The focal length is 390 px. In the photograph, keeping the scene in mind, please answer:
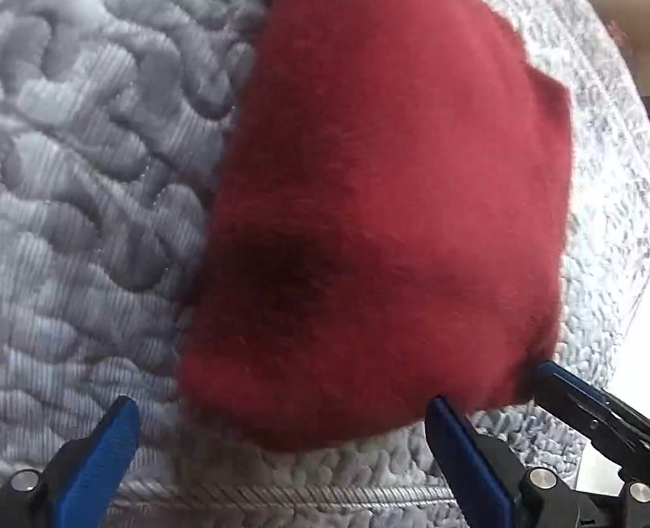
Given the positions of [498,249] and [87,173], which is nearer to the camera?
[87,173]

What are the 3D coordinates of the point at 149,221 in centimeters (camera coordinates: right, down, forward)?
(-5.6, -1.4, 11.6)

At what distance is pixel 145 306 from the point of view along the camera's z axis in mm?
121

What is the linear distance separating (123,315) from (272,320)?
5.1 cm

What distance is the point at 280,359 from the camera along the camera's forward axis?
0.118 metres

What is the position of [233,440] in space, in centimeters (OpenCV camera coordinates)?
(-3.9, 7.8, 15.7)

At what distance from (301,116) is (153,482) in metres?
0.157

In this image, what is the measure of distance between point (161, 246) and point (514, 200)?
15.2cm

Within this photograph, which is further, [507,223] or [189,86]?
[507,223]

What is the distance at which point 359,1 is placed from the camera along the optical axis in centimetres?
11.4

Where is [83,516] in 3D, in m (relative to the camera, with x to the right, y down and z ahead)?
(-0.049, 0.052, 0.057)

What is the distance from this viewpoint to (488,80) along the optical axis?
159 mm

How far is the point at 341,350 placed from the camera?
0.122m

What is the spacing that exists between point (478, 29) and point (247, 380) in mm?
206

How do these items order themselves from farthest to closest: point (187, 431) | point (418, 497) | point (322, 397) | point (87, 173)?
1. point (418, 497)
2. point (187, 431)
3. point (322, 397)
4. point (87, 173)

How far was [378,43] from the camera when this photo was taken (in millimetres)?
116

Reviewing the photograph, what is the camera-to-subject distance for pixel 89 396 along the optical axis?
0.378 ft

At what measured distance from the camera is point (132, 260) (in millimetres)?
115

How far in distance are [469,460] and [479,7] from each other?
0.242 m

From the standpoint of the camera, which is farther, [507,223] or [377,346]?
[507,223]

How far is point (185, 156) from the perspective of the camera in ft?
0.390

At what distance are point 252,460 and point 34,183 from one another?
149 millimetres

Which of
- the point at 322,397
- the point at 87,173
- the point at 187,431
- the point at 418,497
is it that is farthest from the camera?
the point at 418,497
